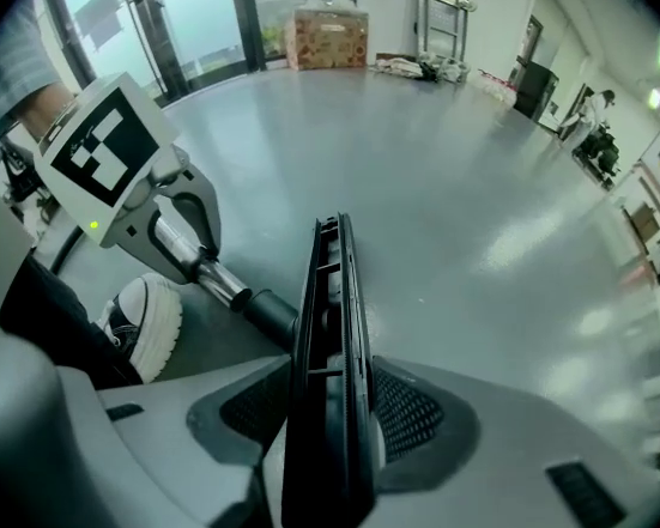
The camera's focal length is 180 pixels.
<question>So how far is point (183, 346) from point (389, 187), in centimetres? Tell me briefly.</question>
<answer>My estimate is 38.0 cm.</answer>
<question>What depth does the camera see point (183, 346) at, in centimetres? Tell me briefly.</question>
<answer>Point (183, 346) sits about 17.9 cm away.</answer>
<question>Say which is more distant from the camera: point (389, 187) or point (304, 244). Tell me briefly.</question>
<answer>It's point (389, 187).</answer>
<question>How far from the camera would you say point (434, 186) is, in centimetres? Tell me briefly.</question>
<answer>I'd say 28.9 cm.</answer>
